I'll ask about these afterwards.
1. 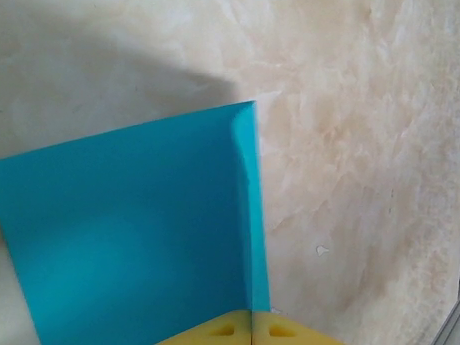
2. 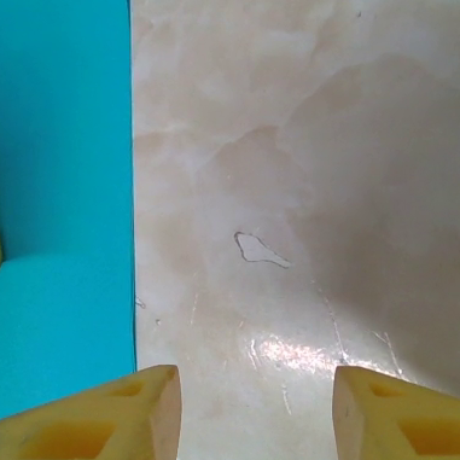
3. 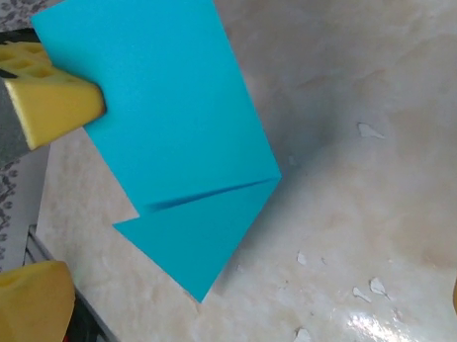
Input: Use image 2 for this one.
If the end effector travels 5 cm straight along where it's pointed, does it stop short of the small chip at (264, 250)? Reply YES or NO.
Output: NO
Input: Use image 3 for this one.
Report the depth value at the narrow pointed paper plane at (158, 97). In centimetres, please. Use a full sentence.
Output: Measured from the camera, the narrow pointed paper plane at (158, 97) is 17.2 cm away.
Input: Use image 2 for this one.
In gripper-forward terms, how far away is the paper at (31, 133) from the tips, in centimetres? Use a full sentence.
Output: The approach-axis offset between the TCP and the paper at (31, 133) is 9.0 cm.
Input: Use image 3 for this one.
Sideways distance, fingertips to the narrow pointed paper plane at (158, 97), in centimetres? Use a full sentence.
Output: Laterally, the narrow pointed paper plane at (158, 97) lies away from the gripper tips by 4.6 cm left.
